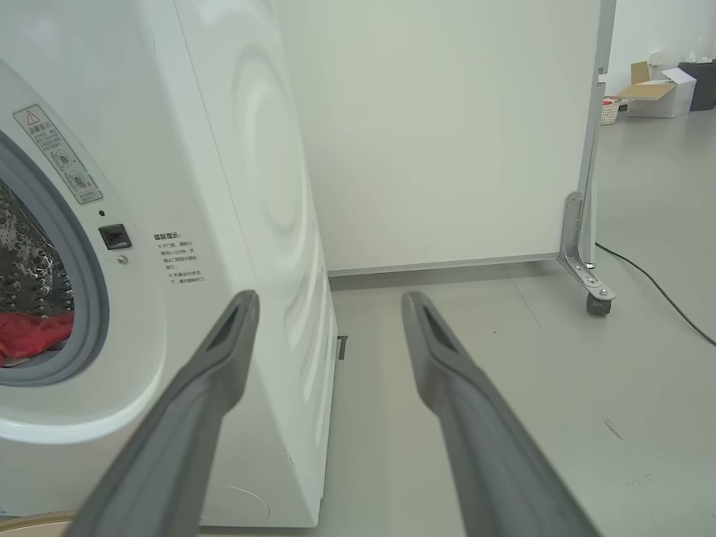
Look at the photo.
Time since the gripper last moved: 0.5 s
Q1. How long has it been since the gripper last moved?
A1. It has been 0.5 s since the gripper last moved.

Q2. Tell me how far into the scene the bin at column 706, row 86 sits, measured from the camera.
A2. Approx. 2.885 meters

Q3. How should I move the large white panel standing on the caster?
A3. Roll it slowly, minding the cable

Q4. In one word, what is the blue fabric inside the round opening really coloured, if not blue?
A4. Red

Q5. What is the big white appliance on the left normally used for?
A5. Washing clothes

